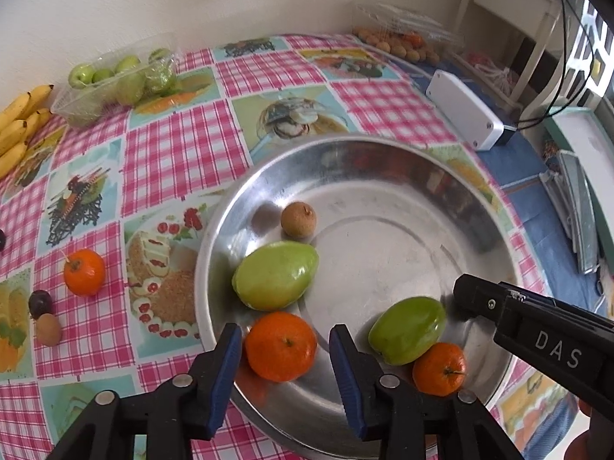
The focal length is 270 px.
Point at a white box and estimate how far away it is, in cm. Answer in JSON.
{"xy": [467, 115], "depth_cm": 22.8}
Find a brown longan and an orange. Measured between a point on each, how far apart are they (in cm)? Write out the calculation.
Brown longan: at (299, 220), depth ~ 17.7 cm
Orange: at (280, 346), depth ~ 13.4 cm
Difference across the image ~ 7.2 cm
Depth difference = 17.7 - 13.4 = 4.3 cm
Total distance = sqrt(difference across the image**2 + depth difference**2) = sqrt(7.2**2 + 4.3**2) = 8.4 cm
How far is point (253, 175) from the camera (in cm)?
17.5
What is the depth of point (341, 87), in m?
0.269
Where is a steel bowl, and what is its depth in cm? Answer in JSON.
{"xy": [365, 159], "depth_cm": 20.1}
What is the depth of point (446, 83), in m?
0.235
